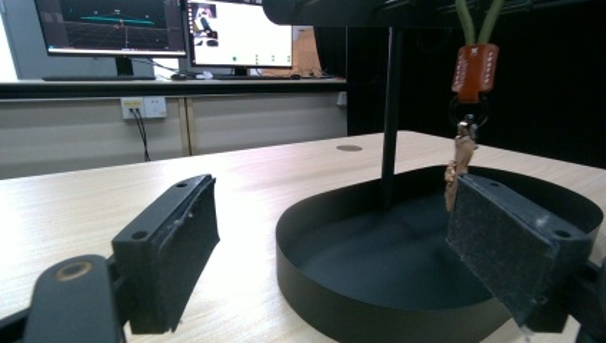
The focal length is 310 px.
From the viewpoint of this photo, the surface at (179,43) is 162 cm away.
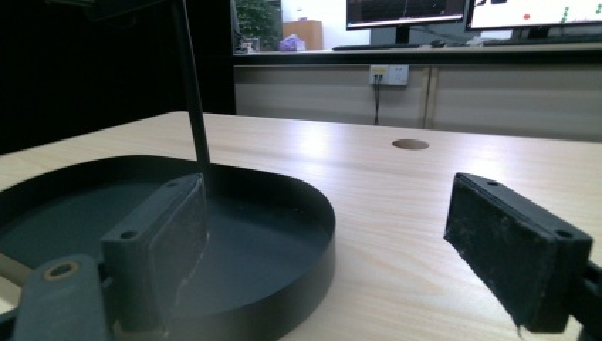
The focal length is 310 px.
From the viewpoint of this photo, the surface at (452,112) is 135 cm away.
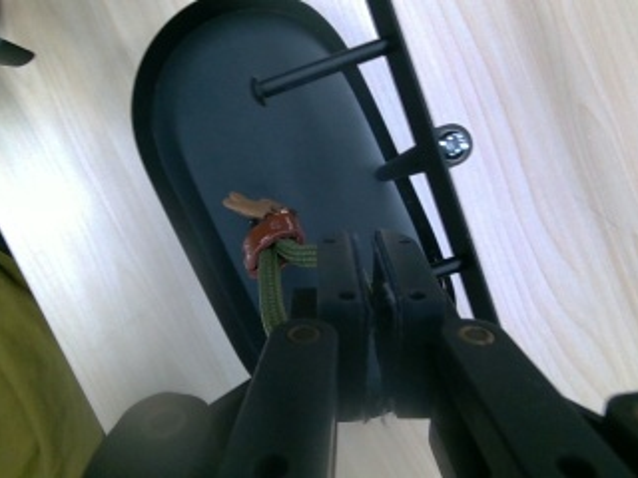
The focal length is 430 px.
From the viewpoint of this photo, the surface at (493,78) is 30 cm away.
